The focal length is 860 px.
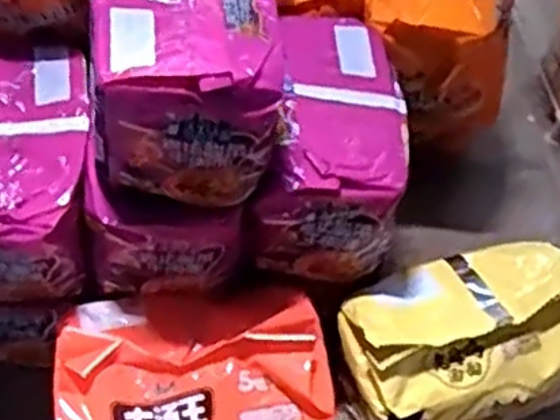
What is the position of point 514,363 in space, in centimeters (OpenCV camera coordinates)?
(18.8, 12.3, 73.7)

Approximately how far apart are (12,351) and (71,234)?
200 mm

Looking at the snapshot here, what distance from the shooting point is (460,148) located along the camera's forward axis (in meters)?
1.042

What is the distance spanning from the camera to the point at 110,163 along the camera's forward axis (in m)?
0.639

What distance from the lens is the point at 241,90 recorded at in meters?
0.567

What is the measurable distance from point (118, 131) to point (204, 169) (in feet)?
0.235

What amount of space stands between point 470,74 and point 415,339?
282 mm

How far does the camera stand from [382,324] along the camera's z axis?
71.5cm

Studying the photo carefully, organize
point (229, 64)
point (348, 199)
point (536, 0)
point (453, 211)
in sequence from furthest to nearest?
point (536, 0) > point (453, 211) > point (348, 199) > point (229, 64)

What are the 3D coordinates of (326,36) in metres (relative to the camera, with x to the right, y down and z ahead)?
(0.042, -0.159, 0.782)

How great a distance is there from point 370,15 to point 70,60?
0.281m

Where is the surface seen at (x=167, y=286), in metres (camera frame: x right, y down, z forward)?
(-0.095, 0.064, 0.725)

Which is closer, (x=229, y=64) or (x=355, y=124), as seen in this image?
(x=229, y=64)

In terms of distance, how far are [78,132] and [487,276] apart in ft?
1.212

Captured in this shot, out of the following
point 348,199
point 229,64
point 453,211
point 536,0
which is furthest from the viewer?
point 536,0

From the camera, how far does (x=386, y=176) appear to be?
680 millimetres

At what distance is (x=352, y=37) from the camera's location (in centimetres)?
79.4

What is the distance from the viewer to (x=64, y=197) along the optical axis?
0.671 m

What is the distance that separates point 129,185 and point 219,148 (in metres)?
0.093

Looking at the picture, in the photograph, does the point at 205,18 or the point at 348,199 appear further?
the point at 348,199

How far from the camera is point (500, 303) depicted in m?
0.744

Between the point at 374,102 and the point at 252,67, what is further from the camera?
the point at 374,102

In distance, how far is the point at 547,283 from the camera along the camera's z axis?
29.04 inches
